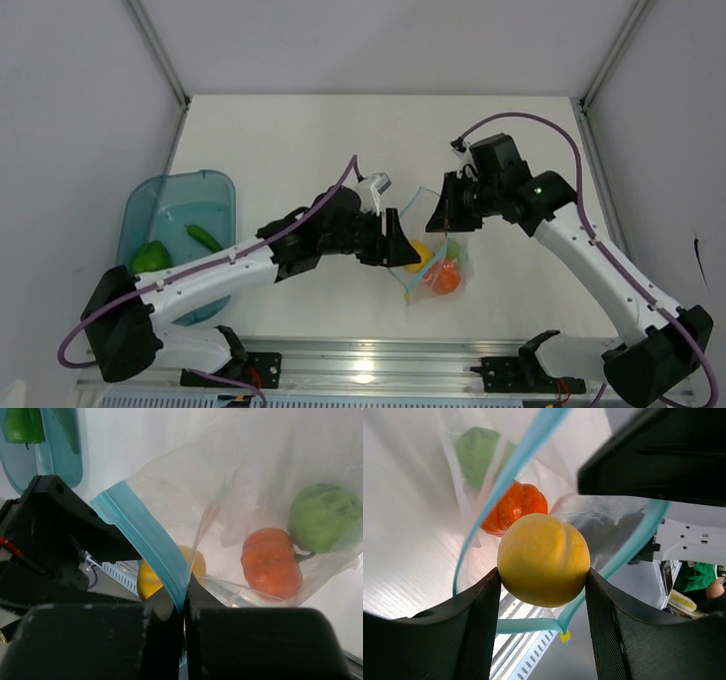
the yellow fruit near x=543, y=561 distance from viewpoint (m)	0.12
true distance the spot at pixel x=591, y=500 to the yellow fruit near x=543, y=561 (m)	0.40
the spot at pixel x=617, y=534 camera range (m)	0.42
